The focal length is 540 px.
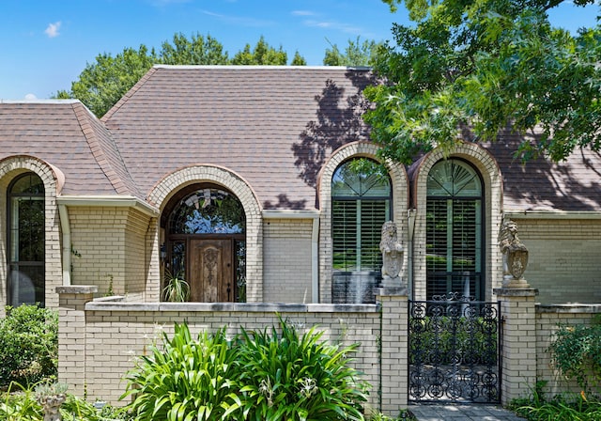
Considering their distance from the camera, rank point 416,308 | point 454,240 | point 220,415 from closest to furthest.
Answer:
1. point 220,415
2. point 416,308
3. point 454,240

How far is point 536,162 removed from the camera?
42.4 feet

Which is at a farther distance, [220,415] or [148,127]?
[148,127]

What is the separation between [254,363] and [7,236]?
6782mm

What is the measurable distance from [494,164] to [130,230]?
7992 millimetres

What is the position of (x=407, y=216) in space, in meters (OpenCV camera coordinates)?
(2.42, 0.14, 12.26)

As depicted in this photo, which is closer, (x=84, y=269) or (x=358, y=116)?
(x=84, y=269)

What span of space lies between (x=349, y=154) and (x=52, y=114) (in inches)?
257

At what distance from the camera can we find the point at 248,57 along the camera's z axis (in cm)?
3375

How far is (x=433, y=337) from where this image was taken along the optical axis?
10.0 metres

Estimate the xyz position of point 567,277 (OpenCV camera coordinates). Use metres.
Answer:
(6.01, 1.51, 12.13)

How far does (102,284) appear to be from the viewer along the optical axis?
1036cm

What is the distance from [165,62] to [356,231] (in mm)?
26331

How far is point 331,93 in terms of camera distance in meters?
14.1

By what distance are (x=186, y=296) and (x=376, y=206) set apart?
4.95 meters

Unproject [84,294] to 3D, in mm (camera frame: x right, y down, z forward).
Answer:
(-3098, 1203, 7715)

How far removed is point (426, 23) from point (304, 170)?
13.6 feet

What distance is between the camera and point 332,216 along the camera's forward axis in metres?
12.6

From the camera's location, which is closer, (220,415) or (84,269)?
(220,415)

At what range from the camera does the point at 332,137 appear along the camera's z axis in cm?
1320

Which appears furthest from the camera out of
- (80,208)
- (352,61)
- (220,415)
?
(352,61)

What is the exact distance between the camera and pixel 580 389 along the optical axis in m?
7.82

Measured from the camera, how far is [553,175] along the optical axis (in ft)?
41.9
